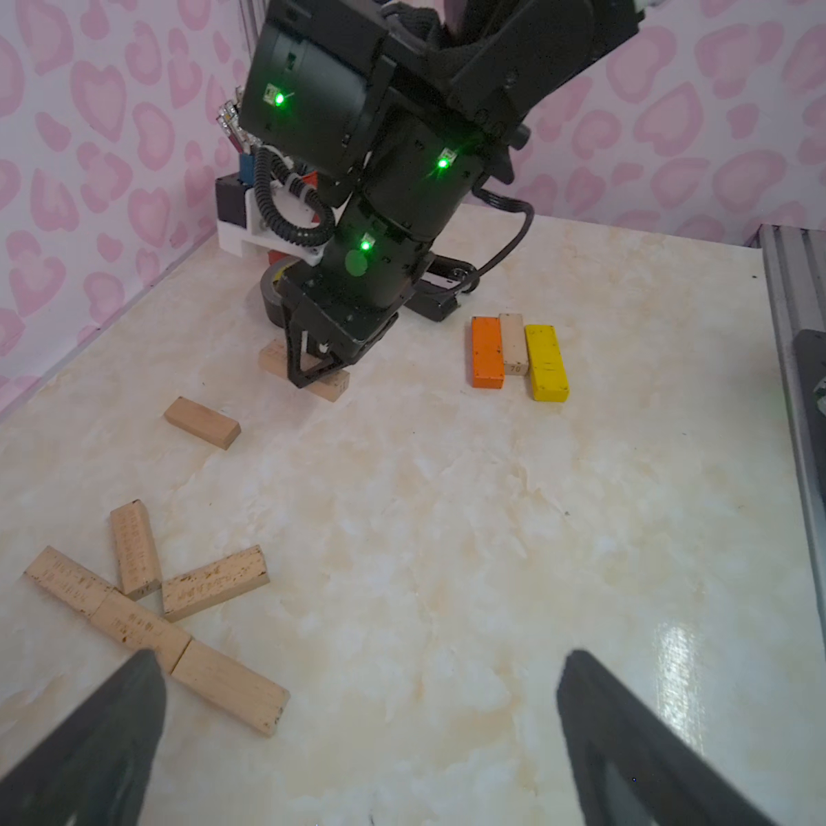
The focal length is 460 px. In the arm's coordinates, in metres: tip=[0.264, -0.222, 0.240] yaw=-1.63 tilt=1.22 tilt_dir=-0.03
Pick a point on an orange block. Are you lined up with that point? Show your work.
Orange block: at (486, 334)
Spot straight below the gripper: (392, 797)
Offset right in the picture: about 0.115 m
Offset up in the picture: about 0.352 m
Picture right, in the arm's axes = (cos(yaw), sin(yaw)) = (cos(-1.63), sin(-1.63)) = (-0.059, -0.998)
Picture up, in the arm's axes = (-sin(yaw), cos(yaw)) = (0.998, -0.059)
Move = offset right * picture right + offset up * picture up = 0.115 * (-0.059, -0.998) + 0.352 * (0.998, -0.059) = (0.345, -0.136) m
New position = tip + move = (0.264, -0.222) + (0.345, -0.136) = (0.609, -0.358) m
Length of the move = sqrt(0.345^2 + (-0.136)^2) = 0.371 m
Lined up (within 0.02 m)? 0.371 >= 0.02, so no
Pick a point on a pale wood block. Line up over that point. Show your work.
Pale wood block: at (239, 572)
Spot straight below the gripper: (392, 797)
Offset right in the picture: about -0.108 m
Offset up in the picture: about 0.124 m
Picture right, in the arm's axes = (cos(yaw), sin(yaw)) = (cos(-1.63), sin(-1.63)) = (-0.059, -0.998)
Picture up, in the arm's axes = (-sin(yaw), cos(yaw)) = (0.998, -0.059)
Move = offset right * picture right + offset up * picture up = -0.108 * (-0.059, -0.998) + 0.124 * (0.998, -0.059) = (0.130, 0.100) m
New position = tip + move = (0.264, -0.222) + (0.130, 0.100) = (0.394, -0.122) m
Length of the move = sqrt(0.130^2 + 0.100^2) = 0.164 m
Lined up before moving (within 0.02 m)? 0.164 >= 0.02, so no
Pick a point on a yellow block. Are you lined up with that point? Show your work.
Yellow block: at (542, 339)
Spot straight below the gripper: (392, 797)
Offset right in the picture: about 0.169 m
Offset up in the picture: about 0.342 m
Picture right, in the arm's axes = (cos(yaw), sin(yaw)) = (cos(-1.63), sin(-1.63)) = (-0.059, -0.998)
Picture up, in the arm's axes = (-sin(yaw), cos(yaw)) = (0.998, -0.059)
Move = offset right * picture right + offset up * picture up = 0.169 * (-0.059, -0.998) + 0.342 * (0.998, -0.059) = (0.331, -0.189) m
New position = tip + move = (0.264, -0.222) + (0.331, -0.189) = (0.595, -0.411) m
Length of the move = sqrt(0.331^2 + (-0.189)^2) = 0.381 m
Lined up (within 0.02 m)? 0.381 >= 0.02, so no
